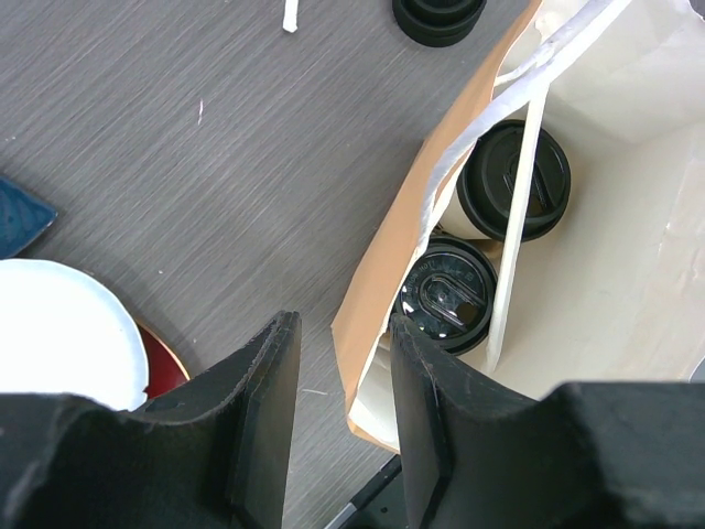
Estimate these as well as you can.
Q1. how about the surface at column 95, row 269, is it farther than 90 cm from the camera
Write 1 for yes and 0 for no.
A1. 0

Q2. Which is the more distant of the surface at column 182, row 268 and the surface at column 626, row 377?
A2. the surface at column 182, row 268

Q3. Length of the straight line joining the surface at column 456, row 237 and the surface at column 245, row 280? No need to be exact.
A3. roughly 21 cm

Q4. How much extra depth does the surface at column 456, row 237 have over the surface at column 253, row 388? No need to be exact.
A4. roughly 23 cm

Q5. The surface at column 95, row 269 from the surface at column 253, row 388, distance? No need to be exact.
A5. roughly 40 cm

